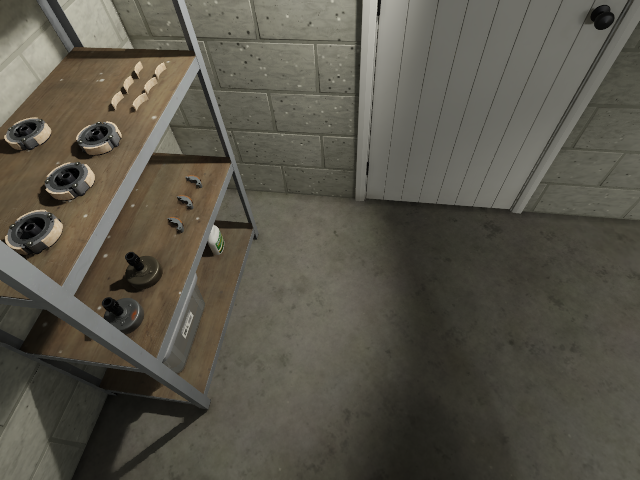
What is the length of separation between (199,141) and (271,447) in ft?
4.864

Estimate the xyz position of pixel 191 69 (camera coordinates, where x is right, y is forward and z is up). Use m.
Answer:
(-0.402, 1.193, 0.533)

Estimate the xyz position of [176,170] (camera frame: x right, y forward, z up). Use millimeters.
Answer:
(-597, 1588, 289)

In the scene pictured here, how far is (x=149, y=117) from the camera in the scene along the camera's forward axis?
1047 mm

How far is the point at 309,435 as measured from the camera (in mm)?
1511

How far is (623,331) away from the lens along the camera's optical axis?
5.507ft

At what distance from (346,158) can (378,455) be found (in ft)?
4.366

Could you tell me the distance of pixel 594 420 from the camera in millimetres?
1489

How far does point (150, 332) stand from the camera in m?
1.189

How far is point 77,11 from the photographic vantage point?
1.295 m

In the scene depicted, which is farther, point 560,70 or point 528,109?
point 528,109

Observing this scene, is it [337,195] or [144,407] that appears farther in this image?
[337,195]

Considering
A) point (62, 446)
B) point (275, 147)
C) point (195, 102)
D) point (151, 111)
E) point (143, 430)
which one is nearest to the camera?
point (151, 111)

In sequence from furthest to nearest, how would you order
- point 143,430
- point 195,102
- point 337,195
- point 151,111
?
point 337,195 → point 195,102 → point 143,430 → point 151,111

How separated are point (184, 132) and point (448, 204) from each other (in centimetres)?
145.8

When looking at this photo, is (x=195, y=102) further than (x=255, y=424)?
Yes

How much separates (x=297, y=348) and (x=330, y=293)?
0.309 meters

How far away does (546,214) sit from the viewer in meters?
2.055

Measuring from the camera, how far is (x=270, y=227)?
210.2 cm

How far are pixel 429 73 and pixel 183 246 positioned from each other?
3.781 feet

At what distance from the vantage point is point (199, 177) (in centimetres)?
155.8

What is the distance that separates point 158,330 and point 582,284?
1861 mm

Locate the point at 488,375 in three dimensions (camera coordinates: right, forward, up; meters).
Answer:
(0.708, 1.604, -0.570)
